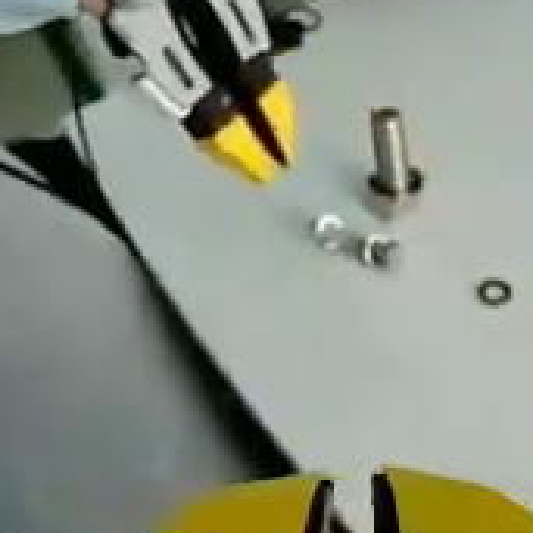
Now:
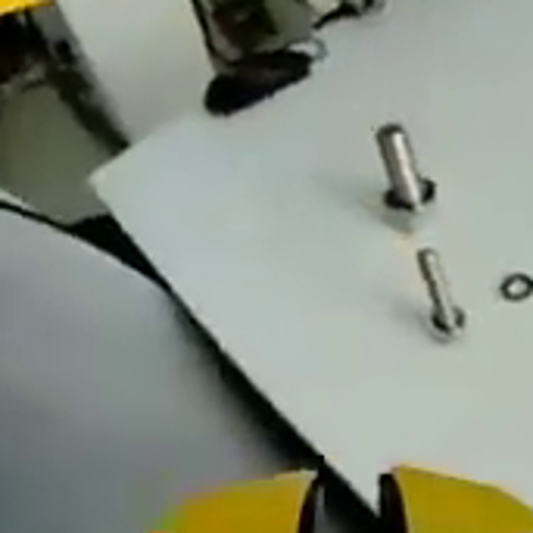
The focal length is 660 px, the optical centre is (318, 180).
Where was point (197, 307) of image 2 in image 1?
[162, 272]
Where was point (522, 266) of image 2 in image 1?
[501, 271]
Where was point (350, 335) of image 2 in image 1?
[321, 318]
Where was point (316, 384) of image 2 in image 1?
[281, 365]
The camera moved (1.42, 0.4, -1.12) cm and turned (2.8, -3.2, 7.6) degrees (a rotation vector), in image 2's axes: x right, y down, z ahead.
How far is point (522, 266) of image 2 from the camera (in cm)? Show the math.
Same point in image 1: (501, 271)
Lens distortion: too large to triangulate
Estimated depth ≈ 35.6 cm
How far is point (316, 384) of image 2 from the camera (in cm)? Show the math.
Same point in image 1: (281, 365)
Lens distortion: too large to triangulate
Estimated depth ≈ 33.8 cm
